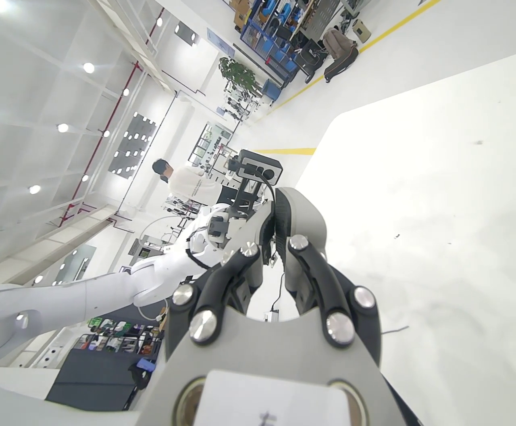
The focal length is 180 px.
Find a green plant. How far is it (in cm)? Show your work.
Position in the image: (234, 71)
Opposite edges: (219, 64), (258, 86)
Size in pixels = √((258 - 219)² + (86 - 64)²) = 45 px
Real size ≈ 120.3 cm
Distance from the camera = focal length · real size / size in pixels = 180 · 120.3 / 45 = 481.2 cm
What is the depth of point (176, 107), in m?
6.200
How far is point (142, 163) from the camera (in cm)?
617.3
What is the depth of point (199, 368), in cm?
5.0
